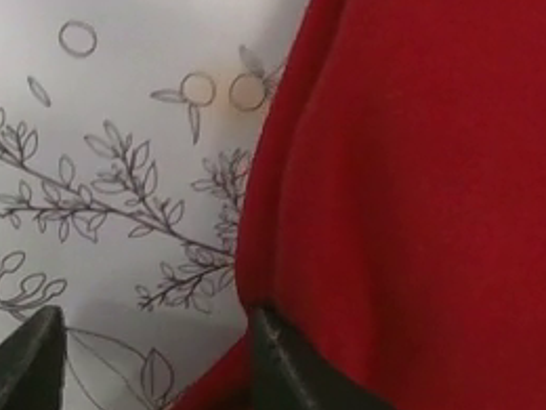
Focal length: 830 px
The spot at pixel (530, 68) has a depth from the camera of 155 millimeters.
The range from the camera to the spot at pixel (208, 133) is 151 millimeters.
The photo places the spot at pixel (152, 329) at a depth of 159 millimeters.
